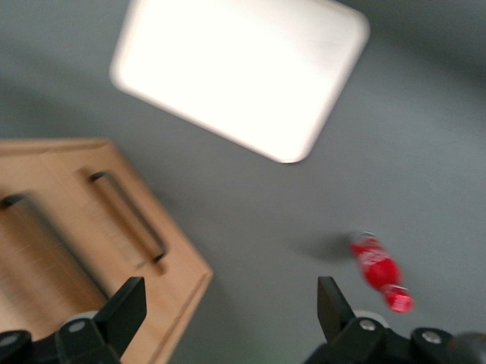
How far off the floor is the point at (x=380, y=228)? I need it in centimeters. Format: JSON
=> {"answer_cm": 0.0}
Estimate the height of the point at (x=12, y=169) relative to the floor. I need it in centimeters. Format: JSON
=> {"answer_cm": 23.4}
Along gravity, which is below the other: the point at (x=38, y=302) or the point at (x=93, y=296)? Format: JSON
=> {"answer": "point at (x=93, y=296)"}
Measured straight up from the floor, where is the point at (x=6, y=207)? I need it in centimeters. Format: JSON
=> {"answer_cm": 27.3}
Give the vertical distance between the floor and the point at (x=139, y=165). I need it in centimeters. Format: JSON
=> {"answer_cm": 0.0}
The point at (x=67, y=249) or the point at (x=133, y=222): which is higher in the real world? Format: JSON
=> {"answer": "point at (x=67, y=249)"}
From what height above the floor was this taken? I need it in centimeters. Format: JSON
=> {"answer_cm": 53.6}
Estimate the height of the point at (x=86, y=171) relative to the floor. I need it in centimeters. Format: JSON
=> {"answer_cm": 12.3}
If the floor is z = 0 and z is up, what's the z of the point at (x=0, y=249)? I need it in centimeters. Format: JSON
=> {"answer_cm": 30.6}
